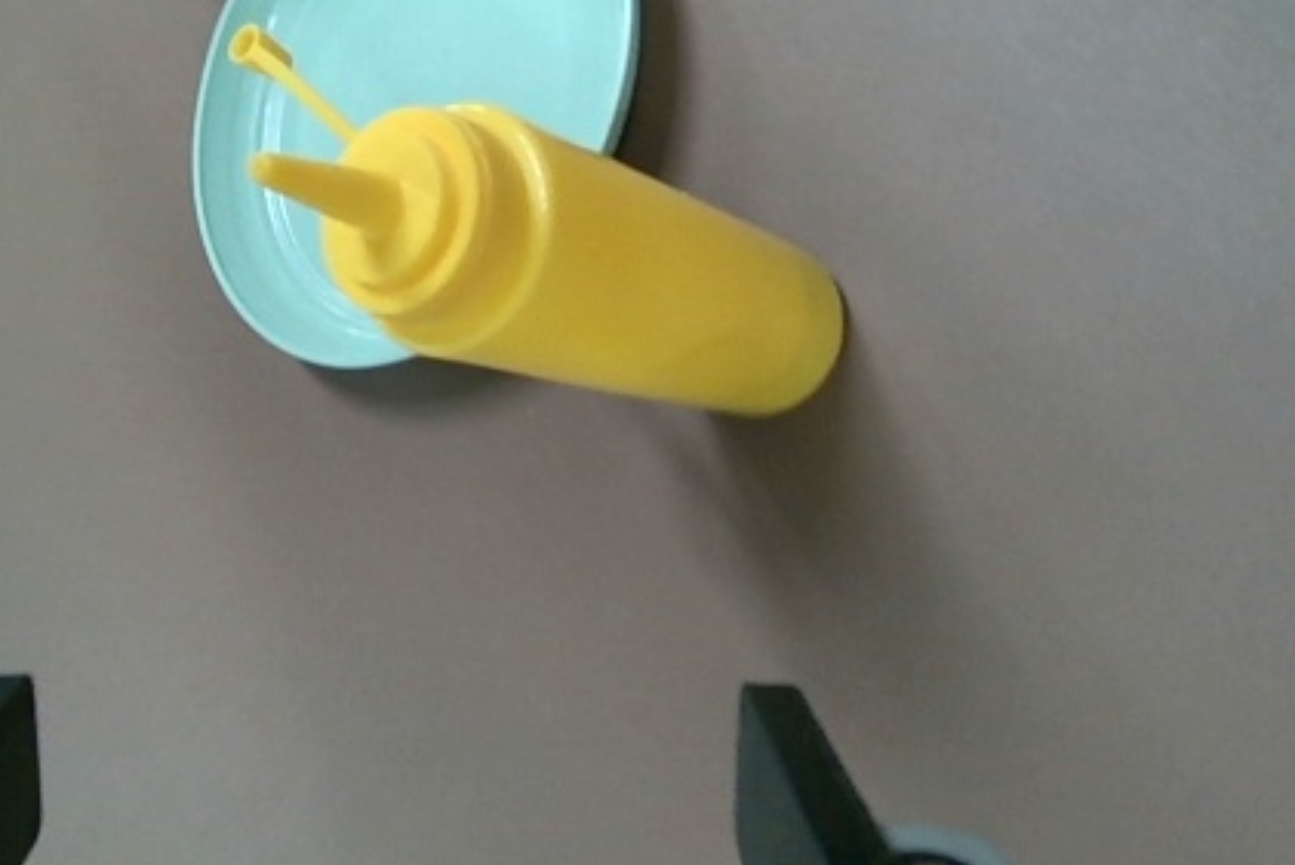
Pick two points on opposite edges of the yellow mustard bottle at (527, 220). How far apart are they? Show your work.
True size ≈ 4.3 cm
Edge pixels: (482, 363), (554, 138)
Size in the image = √((554 − 482)² + (363 − 138)²) = 236 px
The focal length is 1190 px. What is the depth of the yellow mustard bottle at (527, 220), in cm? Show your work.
Depth = focal length × true size / size in the image = 1190 × 4.3 / 236 = 21.7 cm
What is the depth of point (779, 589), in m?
0.305
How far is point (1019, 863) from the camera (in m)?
0.258
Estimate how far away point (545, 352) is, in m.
0.222
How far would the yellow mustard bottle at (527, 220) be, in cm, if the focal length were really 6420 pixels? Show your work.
Depth = focal length × true size / size in the image = 6420 × 4.3 / 236 = 117.0 cm
